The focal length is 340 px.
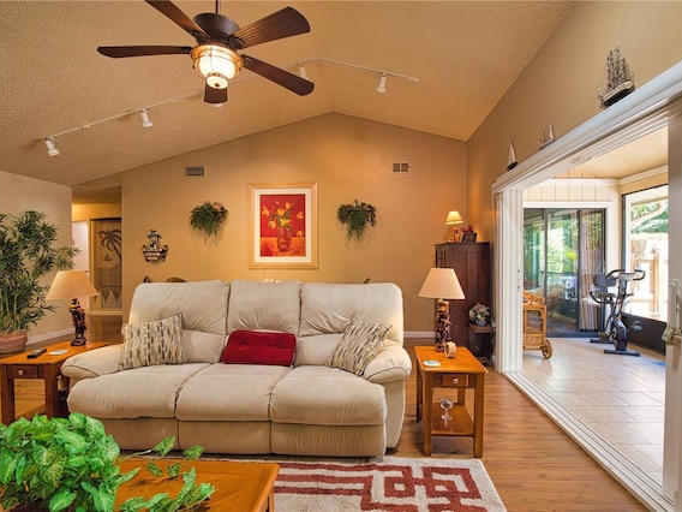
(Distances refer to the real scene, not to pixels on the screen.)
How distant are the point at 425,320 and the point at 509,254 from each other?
7.06 ft

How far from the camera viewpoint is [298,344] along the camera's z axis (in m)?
2.85

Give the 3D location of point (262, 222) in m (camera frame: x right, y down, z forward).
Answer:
(-1.31, -0.55, 5.83)

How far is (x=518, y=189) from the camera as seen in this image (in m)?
3.67

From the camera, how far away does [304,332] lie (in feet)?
9.52

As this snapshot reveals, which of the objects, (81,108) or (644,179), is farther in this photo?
(644,179)

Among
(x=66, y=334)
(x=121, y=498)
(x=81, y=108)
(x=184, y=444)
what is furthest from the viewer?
(x=66, y=334)

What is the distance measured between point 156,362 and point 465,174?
4903 millimetres

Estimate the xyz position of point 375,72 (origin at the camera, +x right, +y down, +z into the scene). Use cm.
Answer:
(42, -221, 415)

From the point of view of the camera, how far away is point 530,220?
19.2 feet

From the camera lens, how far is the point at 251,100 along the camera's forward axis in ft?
15.8

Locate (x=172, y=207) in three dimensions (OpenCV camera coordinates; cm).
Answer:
(-286, -83, 599)

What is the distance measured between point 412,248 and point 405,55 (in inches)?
114

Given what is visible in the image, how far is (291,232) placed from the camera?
578 cm

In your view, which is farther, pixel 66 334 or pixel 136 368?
pixel 66 334

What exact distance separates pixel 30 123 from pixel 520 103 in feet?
17.8

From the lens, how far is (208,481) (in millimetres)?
1434

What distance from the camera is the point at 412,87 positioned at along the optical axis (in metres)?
4.22

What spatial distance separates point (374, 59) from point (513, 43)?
1.47m

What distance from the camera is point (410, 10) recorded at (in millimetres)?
2858

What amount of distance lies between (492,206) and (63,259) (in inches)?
257

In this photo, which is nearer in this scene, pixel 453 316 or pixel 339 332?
pixel 339 332

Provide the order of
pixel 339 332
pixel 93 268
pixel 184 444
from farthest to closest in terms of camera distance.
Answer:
pixel 93 268 > pixel 339 332 > pixel 184 444
